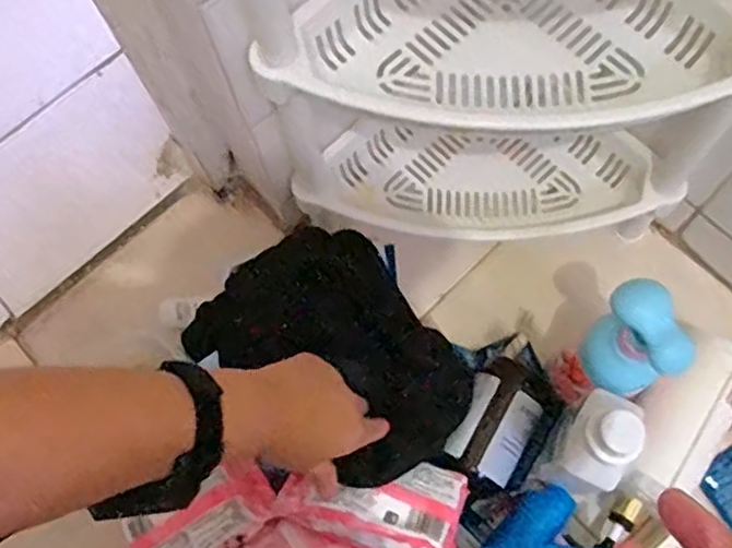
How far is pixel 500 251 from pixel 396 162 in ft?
0.514

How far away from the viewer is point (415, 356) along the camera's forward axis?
0.712 m

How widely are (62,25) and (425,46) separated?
0.917m

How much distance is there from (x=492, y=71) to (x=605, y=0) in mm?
110

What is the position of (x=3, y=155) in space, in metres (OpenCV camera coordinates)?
(-0.451, -0.148, 0.888)

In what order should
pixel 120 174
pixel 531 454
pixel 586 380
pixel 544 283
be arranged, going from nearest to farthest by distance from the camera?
pixel 586 380
pixel 531 454
pixel 544 283
pixel 120 174

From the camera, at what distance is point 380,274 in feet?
2.348

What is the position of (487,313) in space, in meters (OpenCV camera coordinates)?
(0.135, 0.044, 0.792)

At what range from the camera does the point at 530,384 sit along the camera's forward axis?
69.1 cm

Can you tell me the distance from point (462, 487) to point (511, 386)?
0.358ft

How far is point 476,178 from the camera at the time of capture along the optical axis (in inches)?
30.44

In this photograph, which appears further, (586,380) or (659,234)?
(659,234)

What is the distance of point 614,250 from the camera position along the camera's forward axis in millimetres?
821

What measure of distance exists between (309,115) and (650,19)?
1.015 feet

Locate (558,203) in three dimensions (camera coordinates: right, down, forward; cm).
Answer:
(20.6, -7.5, 76.1)

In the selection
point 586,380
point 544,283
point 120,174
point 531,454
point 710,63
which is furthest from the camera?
point 120,174

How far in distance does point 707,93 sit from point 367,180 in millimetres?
380

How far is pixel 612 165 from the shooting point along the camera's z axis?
0.755 m

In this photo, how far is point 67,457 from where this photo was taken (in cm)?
33.9

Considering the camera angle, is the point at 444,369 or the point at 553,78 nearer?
the point at 553,78

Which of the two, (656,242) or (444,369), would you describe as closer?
(444,369)

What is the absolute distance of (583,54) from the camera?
0.568m

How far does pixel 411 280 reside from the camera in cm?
79.6
